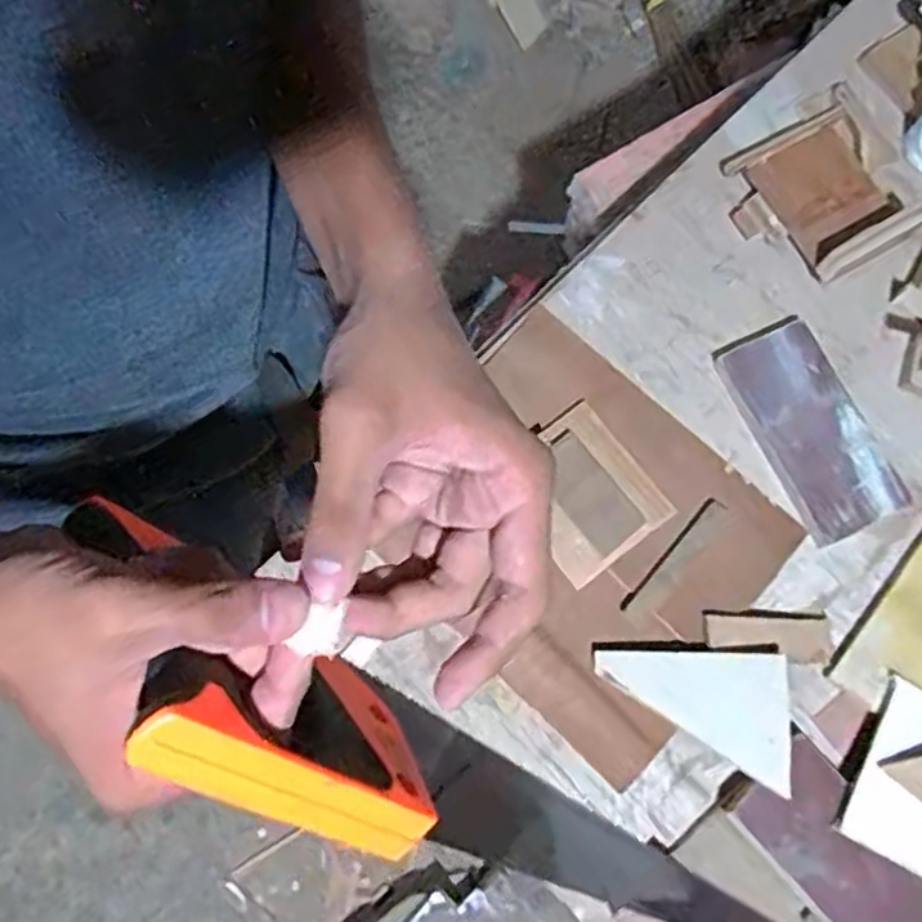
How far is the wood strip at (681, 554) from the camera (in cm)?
71.3
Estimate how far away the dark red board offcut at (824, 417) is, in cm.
73.9
